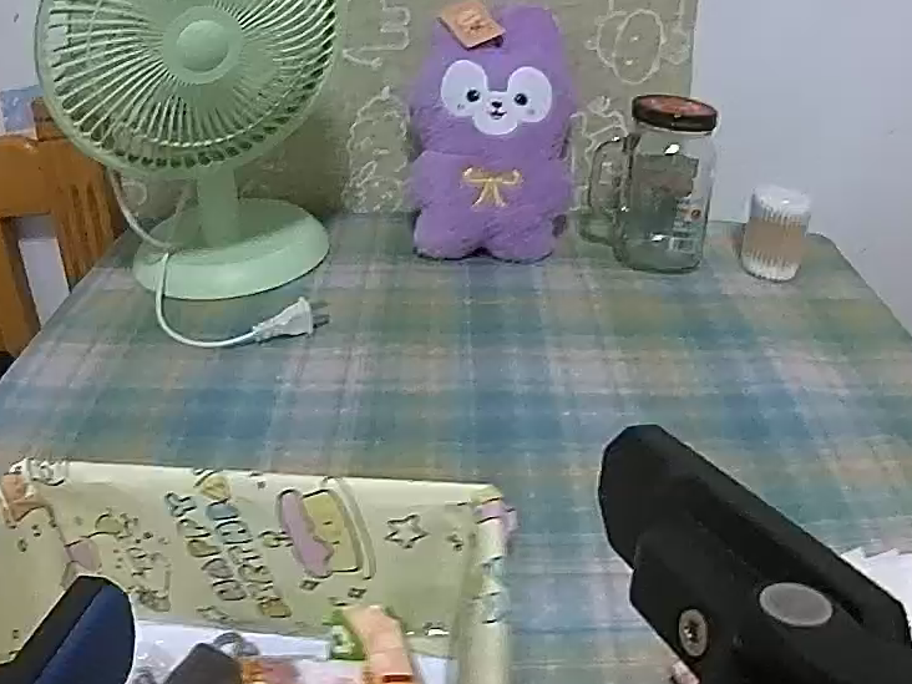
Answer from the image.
Is the purple plush thinner than 10 cm in width? Yes or no?

no

Regarding the picture, is the yellow cartoon-print fabric box @ (204, 547) down or up from the green fan?

down

The yellow cartoon-print fabric box @ (204, 547) is where the purple plush has to end up. Which way does it move, left or right?

left

Depth from the camera, the green fan as reference: is the yellow cartoon-print fabric box @ (204, 547) closer or farther?

closer

Horizontally speaking, does the green fan need to move left or right to be in the middle of the image?

right

Look at the purple plush. Is the yellow cartoon-print fabric box @ (204, 547) farther from the camera than that, or closer?

closer

